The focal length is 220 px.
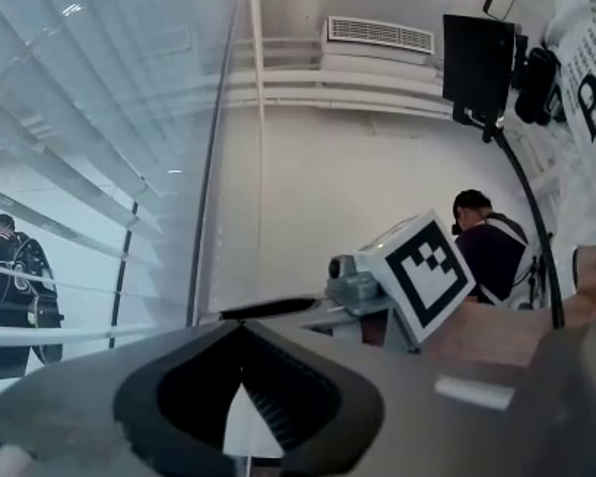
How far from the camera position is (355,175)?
5.382ft

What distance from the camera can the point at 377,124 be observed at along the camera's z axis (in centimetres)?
182.3

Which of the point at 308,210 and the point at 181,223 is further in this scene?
the point at 308,210

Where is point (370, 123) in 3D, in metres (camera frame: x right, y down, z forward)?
(0.677, -0.975, 1.812)

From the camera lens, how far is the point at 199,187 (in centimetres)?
17.8

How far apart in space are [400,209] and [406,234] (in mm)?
1654

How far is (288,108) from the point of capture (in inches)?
66.74

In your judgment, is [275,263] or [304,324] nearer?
[304,324]

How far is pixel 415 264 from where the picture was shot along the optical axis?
148mm

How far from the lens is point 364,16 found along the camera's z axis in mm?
1184

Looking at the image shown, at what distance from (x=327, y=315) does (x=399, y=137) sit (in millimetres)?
2105

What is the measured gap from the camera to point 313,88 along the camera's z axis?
1.361 meters

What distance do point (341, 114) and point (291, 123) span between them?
473mm

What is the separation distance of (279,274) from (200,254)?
1.238 metres

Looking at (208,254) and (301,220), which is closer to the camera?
(208,254)

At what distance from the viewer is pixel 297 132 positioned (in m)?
1.648

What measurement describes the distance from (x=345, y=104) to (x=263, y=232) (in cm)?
113.5

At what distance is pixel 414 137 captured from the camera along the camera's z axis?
6.106ft

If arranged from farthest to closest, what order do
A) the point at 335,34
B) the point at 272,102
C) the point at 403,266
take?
the point at 272,102, the point at 335,34, the point at 403,266

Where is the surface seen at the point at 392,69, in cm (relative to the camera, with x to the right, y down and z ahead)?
(77.0, -118.3, 135.6)

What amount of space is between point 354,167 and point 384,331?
1663 mm

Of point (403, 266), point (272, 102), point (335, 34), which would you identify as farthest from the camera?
point (272, 102)

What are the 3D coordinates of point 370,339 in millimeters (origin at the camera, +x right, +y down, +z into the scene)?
(52, 71, 156)
